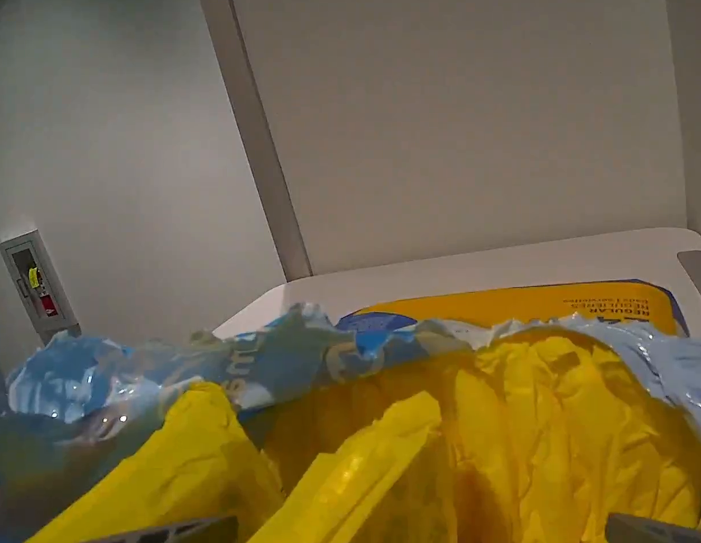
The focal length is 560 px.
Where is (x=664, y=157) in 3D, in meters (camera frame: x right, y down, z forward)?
(0.320, -0.124, 0.551)

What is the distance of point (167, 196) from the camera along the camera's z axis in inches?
103.60

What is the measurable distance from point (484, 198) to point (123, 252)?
8.240 feet

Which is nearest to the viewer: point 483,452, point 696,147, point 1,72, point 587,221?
point 483,452

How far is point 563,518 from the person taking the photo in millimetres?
164

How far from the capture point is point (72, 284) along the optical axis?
2.964 metres

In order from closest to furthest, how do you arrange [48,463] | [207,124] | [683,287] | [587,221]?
[48,463] < [683,287] < [587,221] < [207,124]

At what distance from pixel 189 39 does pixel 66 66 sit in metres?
0.664

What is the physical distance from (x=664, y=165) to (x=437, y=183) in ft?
0.789

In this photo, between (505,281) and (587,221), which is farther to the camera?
(587,221)

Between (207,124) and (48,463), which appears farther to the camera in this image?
(207,124)

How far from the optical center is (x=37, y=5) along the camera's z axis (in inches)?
100.37

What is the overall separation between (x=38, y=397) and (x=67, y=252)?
3072 millimetres

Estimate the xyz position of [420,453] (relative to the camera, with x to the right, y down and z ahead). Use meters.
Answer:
(0.017, 0.045, 0.134)

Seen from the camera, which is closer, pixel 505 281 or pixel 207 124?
pixel 505 281

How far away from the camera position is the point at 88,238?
2840 millimetres

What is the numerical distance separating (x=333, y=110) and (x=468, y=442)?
539 millimetres

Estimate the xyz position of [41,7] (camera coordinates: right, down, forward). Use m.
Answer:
(-1.402, -1.213, 2.546)

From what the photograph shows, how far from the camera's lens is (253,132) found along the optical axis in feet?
2.262

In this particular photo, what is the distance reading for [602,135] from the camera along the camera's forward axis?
56.6 cm

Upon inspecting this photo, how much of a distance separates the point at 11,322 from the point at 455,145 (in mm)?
3355

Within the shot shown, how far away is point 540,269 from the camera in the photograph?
51.7cm

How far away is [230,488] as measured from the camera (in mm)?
136
